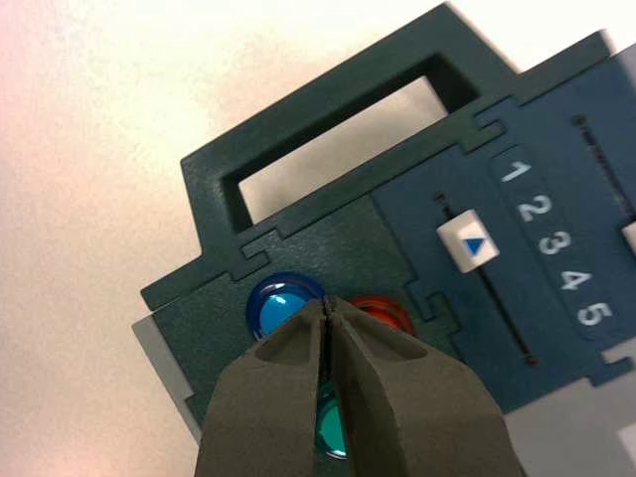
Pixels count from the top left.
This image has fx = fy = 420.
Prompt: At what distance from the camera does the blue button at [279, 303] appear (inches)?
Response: 6.1

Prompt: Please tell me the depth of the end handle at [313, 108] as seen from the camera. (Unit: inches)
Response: 6.3

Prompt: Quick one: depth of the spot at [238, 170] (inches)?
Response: 6.5

